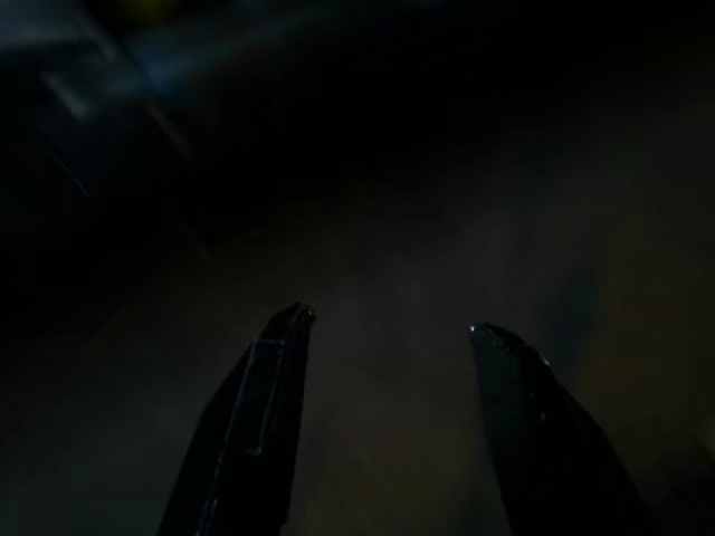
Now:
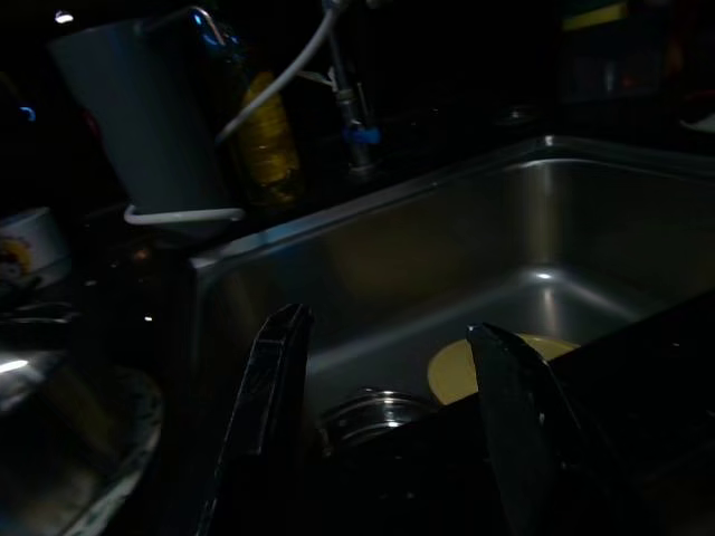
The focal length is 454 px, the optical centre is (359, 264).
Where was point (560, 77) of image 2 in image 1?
out of view
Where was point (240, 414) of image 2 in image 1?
on the gripper
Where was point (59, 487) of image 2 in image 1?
out of view
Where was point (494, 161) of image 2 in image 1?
out of view
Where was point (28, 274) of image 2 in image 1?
out of view
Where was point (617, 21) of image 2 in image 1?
out of view
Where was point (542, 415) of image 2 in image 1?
on the gripper
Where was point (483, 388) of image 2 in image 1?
on the gripper
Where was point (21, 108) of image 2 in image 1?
out of view
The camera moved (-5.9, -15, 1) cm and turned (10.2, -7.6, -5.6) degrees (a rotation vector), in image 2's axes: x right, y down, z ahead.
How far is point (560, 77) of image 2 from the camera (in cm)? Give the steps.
Same point in image 1: out of view, so can't triangulate
Depth ≈ 65.4 cm
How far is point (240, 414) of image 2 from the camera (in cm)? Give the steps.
Same point in image 1: it moves with the camera, so can't triangulate
Depth ≈ 7.0 cm
